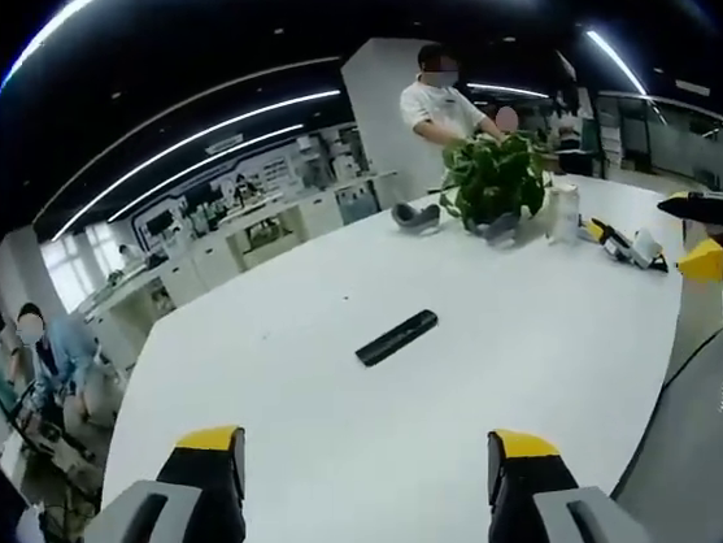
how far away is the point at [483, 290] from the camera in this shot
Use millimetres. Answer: 490mm
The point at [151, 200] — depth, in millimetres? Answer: 3569mm
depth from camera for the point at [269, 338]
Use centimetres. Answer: 56.4cm
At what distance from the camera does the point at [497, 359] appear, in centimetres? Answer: 33.5cm
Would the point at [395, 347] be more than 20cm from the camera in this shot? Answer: Yep
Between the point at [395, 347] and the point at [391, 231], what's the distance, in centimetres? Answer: 59.5cm
